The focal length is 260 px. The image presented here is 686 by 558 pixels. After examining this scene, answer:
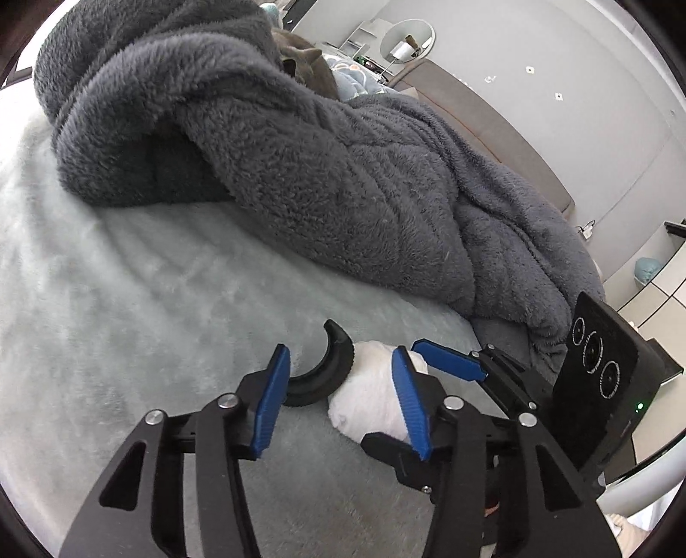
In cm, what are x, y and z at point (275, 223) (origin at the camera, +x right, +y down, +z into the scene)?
(-4.3, -4.0, 16.6)

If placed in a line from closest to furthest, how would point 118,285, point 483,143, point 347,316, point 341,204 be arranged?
point 118,285
point 341,204
point 347,316
point 483,143

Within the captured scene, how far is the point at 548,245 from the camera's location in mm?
268

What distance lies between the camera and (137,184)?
0.383 ft

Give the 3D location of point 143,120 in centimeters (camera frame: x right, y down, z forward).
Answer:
(-9.8, -8.1, 8.3)

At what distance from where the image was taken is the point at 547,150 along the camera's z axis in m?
1.236

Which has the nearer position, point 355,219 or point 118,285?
point 118,285

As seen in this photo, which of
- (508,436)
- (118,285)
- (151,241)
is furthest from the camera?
(151,241)

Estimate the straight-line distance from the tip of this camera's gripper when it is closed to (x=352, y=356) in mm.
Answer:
7

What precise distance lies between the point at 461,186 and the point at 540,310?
0.211 m

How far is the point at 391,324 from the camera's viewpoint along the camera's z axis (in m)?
0.230

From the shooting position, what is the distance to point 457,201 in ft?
1.168

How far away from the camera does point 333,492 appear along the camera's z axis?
104 mm

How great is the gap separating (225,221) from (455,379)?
252mm

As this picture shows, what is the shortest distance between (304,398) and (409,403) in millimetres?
61

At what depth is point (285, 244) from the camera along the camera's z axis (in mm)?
195

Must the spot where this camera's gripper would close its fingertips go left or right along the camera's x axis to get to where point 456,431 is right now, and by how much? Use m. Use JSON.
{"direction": "right", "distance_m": 0.035}

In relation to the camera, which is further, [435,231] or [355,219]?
[435,231]

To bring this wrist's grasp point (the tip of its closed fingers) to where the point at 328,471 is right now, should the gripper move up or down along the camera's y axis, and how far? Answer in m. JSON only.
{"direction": "down", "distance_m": 0.062}

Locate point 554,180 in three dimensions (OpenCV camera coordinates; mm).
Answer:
(1444, -702, 1245)

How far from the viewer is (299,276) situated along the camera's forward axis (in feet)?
0.643

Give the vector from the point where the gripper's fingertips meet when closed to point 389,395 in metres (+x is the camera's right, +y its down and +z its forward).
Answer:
(0.025, 0.022, -0.005)

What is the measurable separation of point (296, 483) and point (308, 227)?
15.1 centimetres

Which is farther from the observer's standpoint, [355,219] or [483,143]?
[483,143]

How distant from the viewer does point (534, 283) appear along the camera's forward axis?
0.266m

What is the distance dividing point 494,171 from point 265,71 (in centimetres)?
34.6

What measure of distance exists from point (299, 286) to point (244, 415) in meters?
0.124
